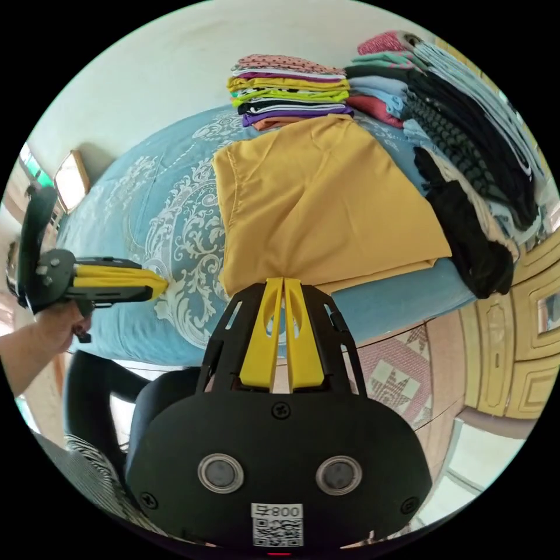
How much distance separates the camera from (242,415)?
0.138ft

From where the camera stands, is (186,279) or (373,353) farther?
(373,353)

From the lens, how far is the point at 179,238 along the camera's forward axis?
0.266 metres

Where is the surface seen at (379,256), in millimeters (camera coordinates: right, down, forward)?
(131, -37, 196)

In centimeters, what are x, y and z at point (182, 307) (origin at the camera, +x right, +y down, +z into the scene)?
(-15.3, 3.6, 22.2)

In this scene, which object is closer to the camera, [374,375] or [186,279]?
[186,279]

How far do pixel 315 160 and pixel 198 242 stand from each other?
10.46 inches

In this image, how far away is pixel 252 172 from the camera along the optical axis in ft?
0.865

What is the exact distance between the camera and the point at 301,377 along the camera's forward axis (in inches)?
2.40

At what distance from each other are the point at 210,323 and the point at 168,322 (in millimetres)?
79

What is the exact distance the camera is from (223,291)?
224 mm

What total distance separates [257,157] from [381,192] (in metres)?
0.245

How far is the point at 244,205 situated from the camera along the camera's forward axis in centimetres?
23.7

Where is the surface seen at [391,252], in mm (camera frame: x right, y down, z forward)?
(152, -44, 196)

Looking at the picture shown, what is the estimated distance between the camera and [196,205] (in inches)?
11.32

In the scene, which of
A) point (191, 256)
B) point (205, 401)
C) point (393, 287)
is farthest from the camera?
point (191, 256)

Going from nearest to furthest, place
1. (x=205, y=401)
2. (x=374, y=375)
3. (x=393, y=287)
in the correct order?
1. (x=205, y=401)
2. (x=393, y=287)
3. (x=374, y=375)

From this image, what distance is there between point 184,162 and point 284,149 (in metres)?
0.318

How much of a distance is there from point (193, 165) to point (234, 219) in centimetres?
30.8

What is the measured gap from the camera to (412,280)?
0.200 metres

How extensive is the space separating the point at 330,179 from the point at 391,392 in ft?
3.314

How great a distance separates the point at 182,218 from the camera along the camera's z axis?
0.922 ft

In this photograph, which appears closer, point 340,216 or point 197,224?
point 340,216
